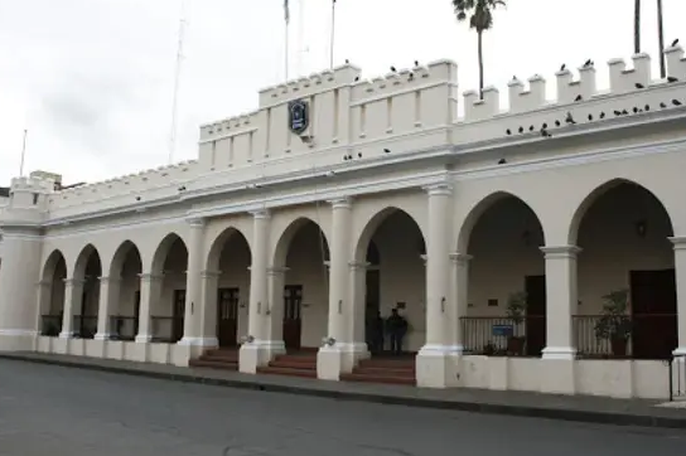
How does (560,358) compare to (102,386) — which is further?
(102,386)

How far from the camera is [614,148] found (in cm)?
1426

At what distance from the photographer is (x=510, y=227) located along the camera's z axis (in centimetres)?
1859

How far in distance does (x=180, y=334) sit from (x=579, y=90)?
18.4 meters

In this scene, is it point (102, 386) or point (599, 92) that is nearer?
point (599, 92)

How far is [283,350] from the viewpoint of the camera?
68.4 ft

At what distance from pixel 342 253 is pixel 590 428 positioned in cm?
895

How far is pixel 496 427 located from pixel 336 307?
798cm

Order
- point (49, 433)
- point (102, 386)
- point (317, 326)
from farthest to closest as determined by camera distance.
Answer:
1. point (317, 326)
2. point (102, 386)
3. point (49, 433)

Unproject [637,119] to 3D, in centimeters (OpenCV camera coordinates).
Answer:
(561, -208, 1383)

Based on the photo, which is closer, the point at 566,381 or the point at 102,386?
the point at 566,381

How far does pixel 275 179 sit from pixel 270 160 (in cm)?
91

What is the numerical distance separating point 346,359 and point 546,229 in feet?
20.0

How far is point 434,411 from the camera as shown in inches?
523

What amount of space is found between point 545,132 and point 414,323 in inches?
291

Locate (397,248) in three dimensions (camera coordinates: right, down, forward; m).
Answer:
(1.59, 0.60, 21.20)

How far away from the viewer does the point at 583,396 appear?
13906 millimetres

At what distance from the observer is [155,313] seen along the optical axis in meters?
25.5

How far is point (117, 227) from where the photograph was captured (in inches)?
1068

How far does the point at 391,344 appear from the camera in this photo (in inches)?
816

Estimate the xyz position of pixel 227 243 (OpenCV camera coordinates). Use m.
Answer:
(-4.14, 0.56, 26.43)

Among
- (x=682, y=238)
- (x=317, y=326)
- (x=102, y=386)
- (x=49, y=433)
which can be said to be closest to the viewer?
(x=49, y=433)

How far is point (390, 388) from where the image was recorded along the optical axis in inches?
629
